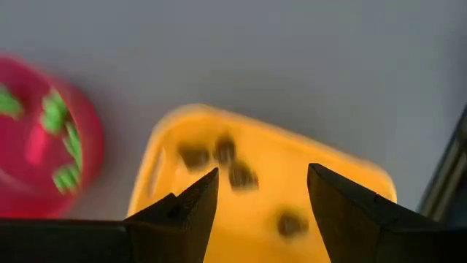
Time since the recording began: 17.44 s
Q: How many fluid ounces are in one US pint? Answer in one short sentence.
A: One US pint is 16 US fluid ounces.
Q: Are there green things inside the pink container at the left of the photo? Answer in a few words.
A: Yes, there are green things.
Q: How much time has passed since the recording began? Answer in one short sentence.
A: 17.44 s have passed since the recording began.
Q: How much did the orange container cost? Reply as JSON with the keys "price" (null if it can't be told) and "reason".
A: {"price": null, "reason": "The photo does not show what the container cost."}
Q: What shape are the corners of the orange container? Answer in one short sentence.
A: The corners of the orange container are rounded.
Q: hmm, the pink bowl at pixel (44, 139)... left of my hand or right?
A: Left
